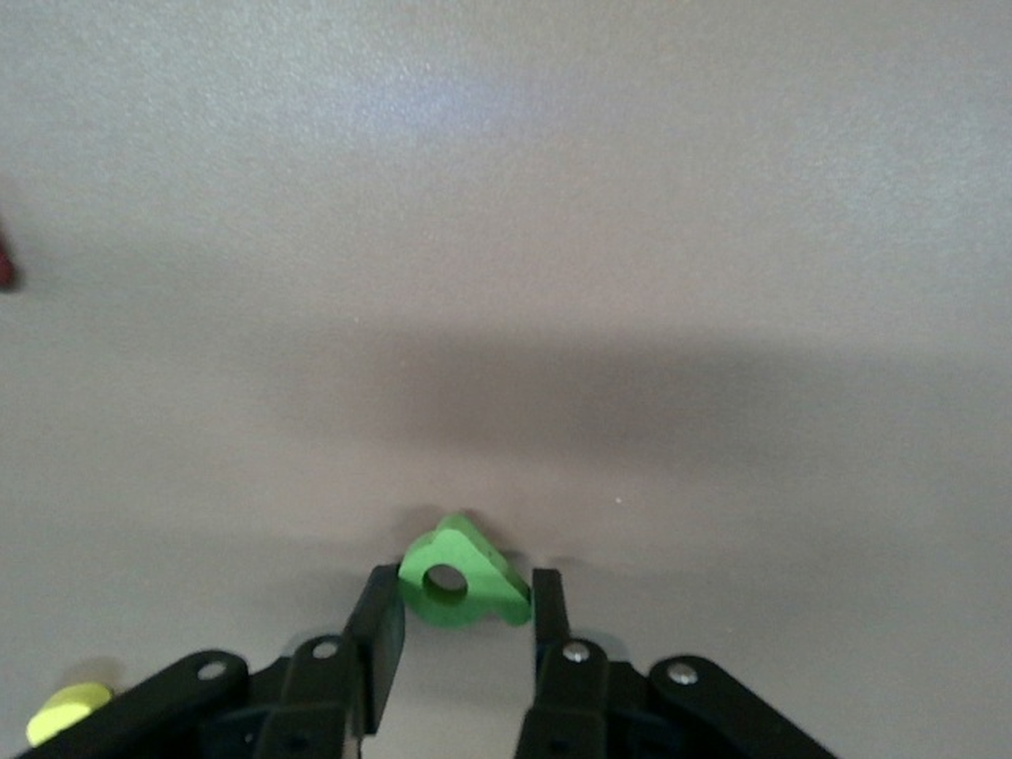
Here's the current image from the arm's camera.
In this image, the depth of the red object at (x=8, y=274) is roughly 0.144m.
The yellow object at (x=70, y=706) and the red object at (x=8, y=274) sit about 0.114m from each other.
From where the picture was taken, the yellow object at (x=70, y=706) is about 0.162m away.
